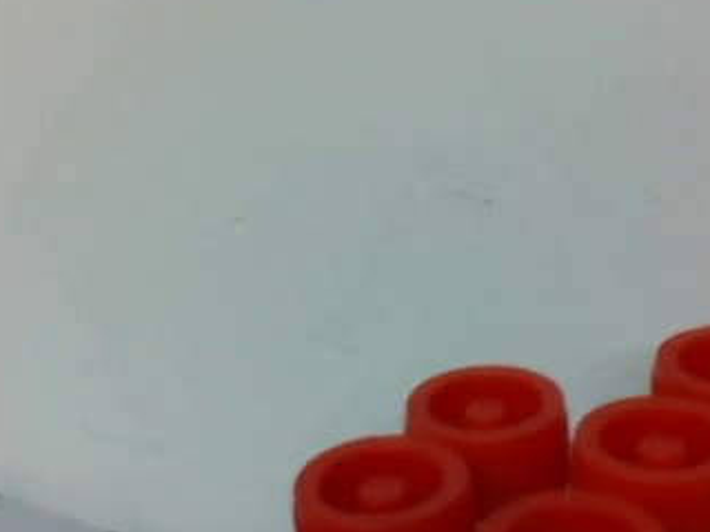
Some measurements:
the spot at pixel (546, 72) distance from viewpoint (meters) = 0.288
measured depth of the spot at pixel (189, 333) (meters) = 0.376
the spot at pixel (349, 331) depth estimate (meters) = 0.343
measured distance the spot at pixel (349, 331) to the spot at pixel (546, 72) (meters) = 0.091
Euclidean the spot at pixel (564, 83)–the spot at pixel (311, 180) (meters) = 0.074
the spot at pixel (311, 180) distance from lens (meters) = 0.333
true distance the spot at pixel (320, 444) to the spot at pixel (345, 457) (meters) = 0.154
